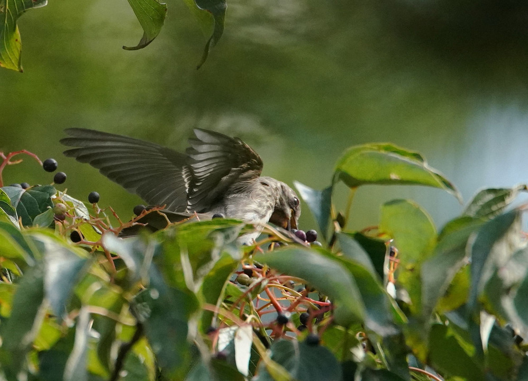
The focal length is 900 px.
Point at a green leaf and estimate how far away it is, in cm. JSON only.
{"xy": [388, 168], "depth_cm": 48.2}
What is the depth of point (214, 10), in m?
0.558
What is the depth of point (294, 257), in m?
0.452
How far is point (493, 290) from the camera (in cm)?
45.4
